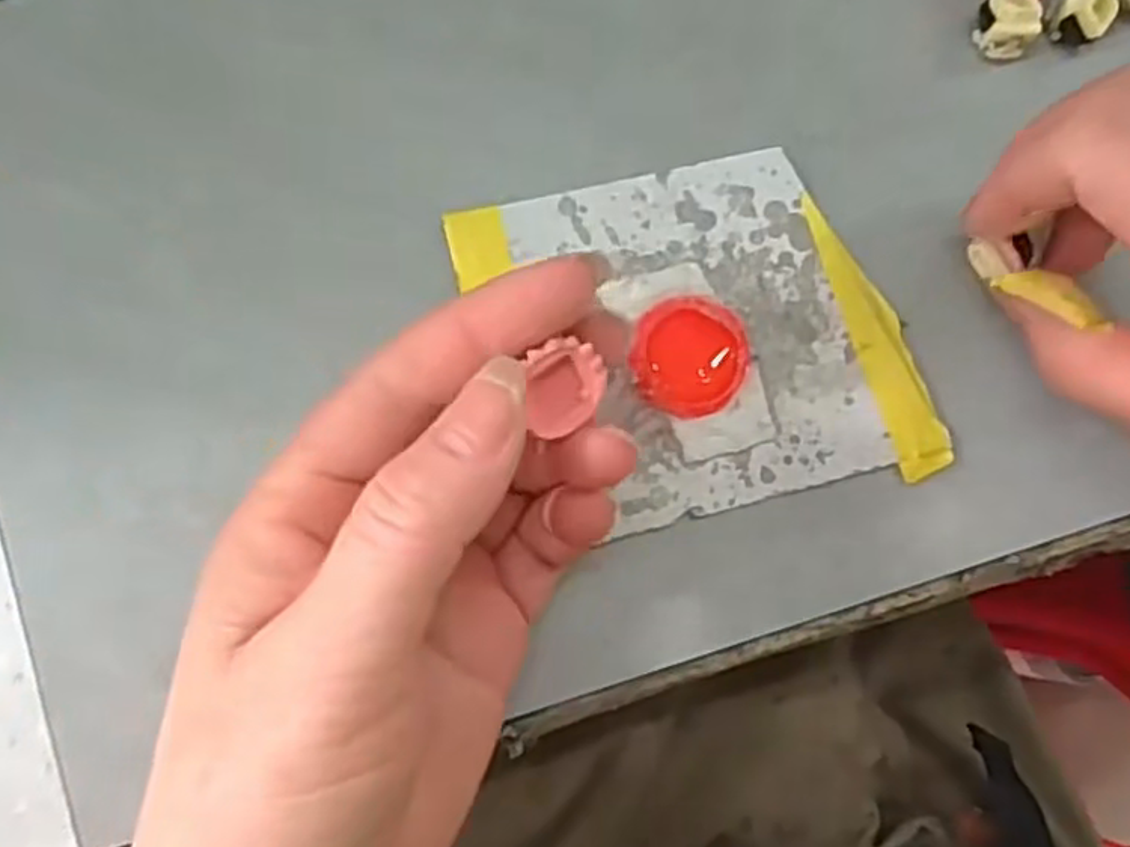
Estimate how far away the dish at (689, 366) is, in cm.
23.8
